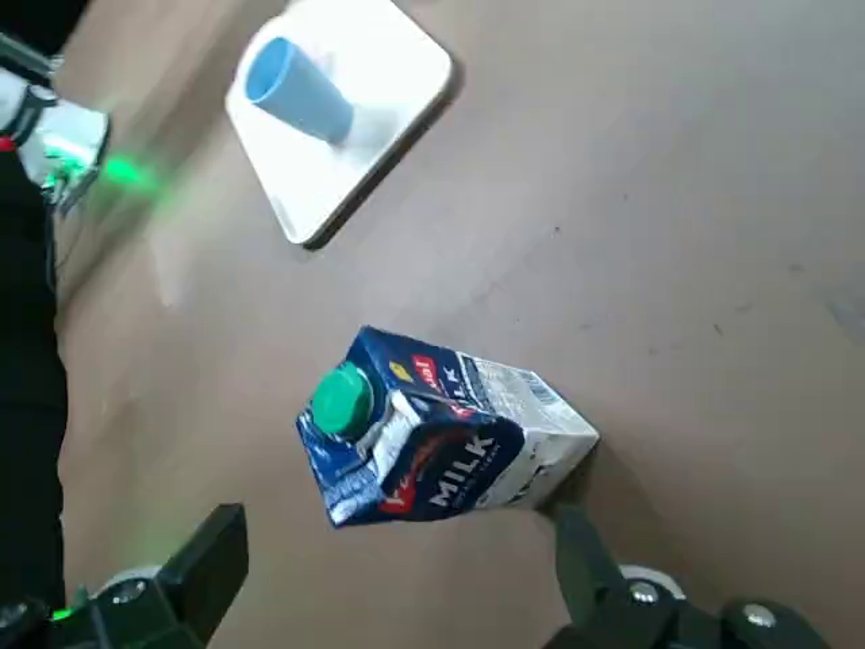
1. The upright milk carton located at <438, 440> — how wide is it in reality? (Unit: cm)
9.1 cm
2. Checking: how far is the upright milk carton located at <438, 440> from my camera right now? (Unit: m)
0.230 m
